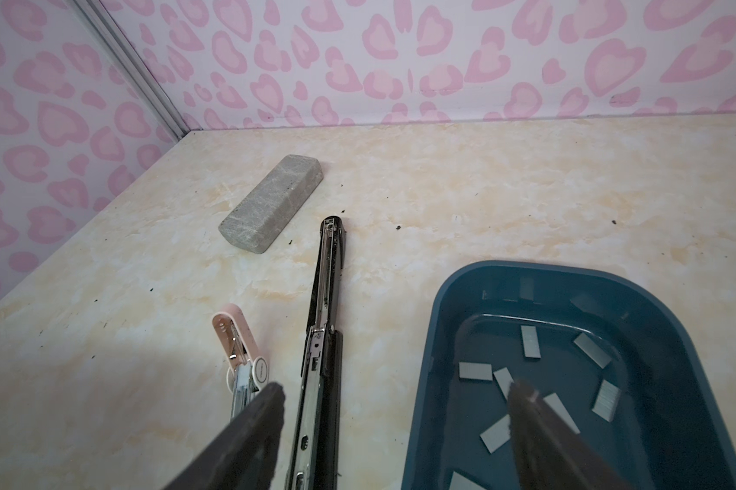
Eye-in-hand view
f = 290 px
To line the gripper up with the dark blue plastic tray at pixel [665, 443], it should move 0.178 metres right and 0.112 metres down.
The grey speckled block at pixel [261, 215] sits 0.389 metres from the camera.
The arm's lateral step to align the jaws with the grey speckled block at pixel [261, 215] is 0.172 metres left.
